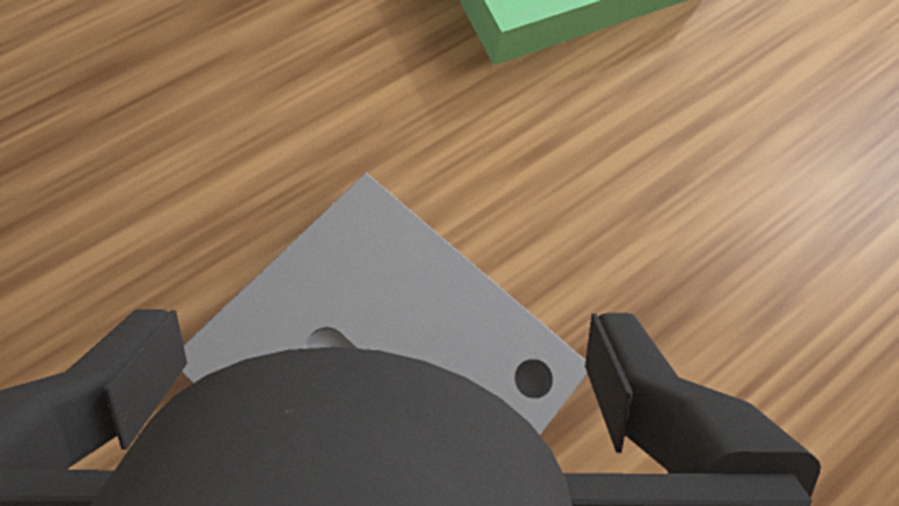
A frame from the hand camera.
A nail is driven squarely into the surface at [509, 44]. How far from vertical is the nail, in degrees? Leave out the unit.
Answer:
90
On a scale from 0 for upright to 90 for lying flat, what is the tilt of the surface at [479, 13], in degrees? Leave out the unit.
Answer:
0
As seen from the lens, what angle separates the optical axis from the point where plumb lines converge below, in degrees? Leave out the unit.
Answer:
18
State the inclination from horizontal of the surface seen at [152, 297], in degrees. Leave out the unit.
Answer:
0
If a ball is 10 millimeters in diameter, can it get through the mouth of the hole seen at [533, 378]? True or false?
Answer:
True.
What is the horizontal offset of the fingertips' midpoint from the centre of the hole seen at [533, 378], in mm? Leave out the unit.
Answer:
49
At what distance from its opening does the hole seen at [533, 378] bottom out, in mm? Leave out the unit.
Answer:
10
